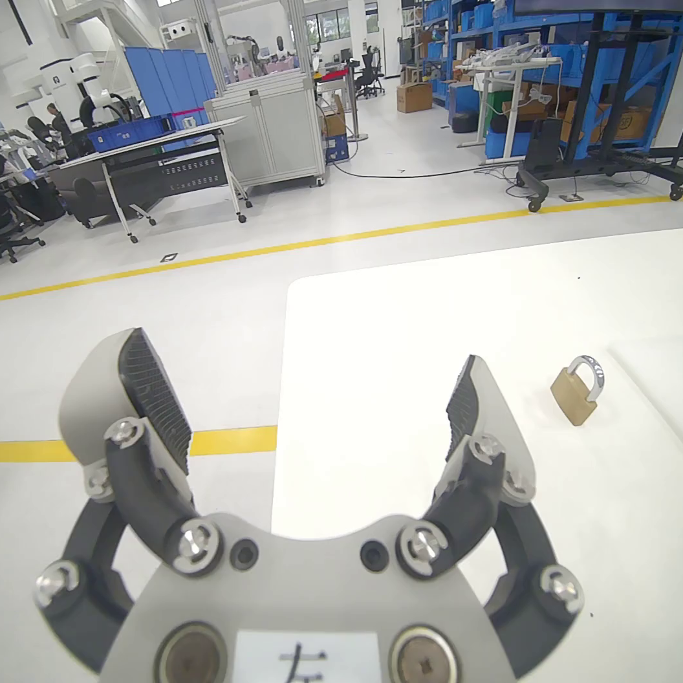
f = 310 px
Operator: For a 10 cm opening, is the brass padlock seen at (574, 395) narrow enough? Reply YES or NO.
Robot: YES.
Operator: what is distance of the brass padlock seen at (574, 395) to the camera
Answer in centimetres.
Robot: 26.9 cm.
